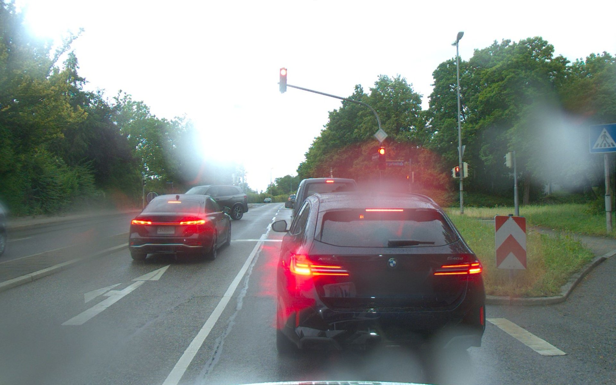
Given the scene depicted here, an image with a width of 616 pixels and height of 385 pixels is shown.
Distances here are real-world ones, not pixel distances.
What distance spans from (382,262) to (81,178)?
36173 millimetres

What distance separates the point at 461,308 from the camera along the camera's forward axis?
4.23m

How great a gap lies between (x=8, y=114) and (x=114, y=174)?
52.3ft

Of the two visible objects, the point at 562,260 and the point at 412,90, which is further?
the point at 412,90

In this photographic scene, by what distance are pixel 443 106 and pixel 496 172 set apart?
27.8 ft

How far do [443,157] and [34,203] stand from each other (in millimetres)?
34035

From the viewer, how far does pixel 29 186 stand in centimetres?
2885

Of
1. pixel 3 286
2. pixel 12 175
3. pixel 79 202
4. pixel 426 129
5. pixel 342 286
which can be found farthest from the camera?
pixel 426 129

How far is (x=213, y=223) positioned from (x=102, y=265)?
7.88ft

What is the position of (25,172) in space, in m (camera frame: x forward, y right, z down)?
(28.77, -15.95, -0.88)

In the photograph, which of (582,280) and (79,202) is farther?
(79,202)

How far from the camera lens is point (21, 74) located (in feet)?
82.6

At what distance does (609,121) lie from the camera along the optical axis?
18332 millimetres

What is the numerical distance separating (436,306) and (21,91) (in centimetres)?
2664

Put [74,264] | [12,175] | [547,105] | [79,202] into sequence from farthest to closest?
[79,202], [12,175], [547,105], [74,264]

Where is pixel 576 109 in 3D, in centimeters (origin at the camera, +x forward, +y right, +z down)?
(1803, 916, -266)

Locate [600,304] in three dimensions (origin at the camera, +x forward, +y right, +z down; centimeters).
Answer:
(696, 387, 147)

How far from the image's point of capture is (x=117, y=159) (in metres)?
43.2

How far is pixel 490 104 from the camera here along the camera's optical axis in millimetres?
44740

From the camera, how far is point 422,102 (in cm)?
6067

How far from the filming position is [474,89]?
163ft

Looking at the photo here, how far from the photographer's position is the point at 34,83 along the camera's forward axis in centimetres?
2571
